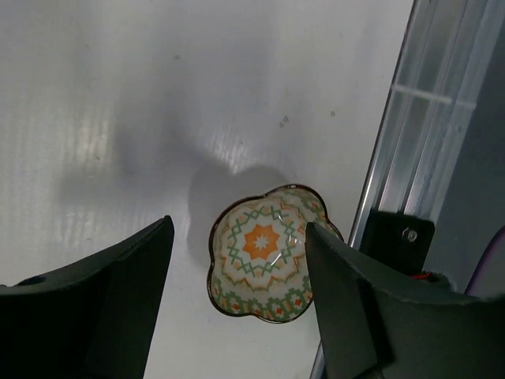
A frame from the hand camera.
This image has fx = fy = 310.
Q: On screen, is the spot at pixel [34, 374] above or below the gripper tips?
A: The spot at pixel [34, 374] appears below the gripper tips in the picture.
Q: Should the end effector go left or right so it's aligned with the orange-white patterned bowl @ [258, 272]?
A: Right, judging by the image.
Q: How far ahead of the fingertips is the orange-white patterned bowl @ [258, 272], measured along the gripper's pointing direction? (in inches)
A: About 0.7 in.
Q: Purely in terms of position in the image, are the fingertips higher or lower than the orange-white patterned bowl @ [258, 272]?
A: In the image, the fingertips appear higher than the orange-white patterned bowl @ [258, 272].
